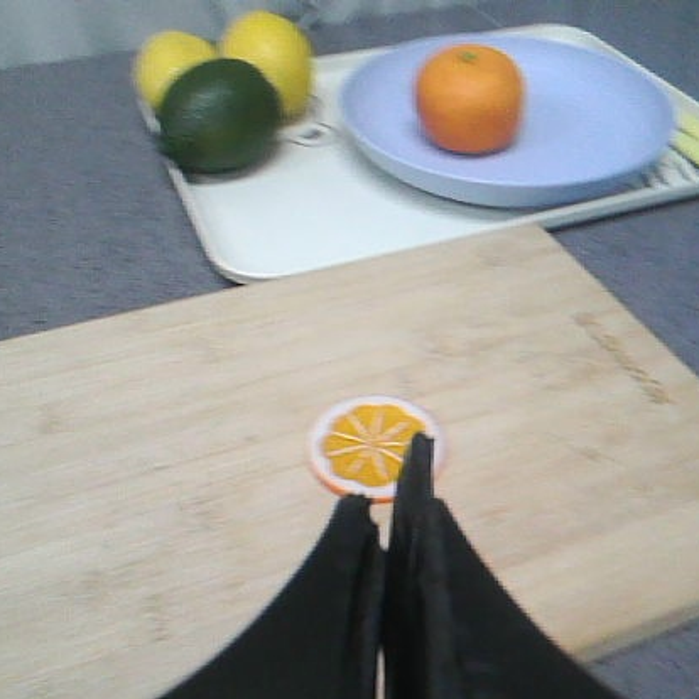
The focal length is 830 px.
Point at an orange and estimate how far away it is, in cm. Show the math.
Location: (471, 88)
Edges: (470, 44), (470, 152)
Size in the image = 152 - 44 = 108 px
Physical size ~ 6.9 cm
Distance from the camera = focal length * physical size / size in the image = 830 * 6.9 / 108 = 53.0 cm
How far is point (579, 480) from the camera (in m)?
0.340
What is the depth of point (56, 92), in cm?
64.1
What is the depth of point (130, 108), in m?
0.623
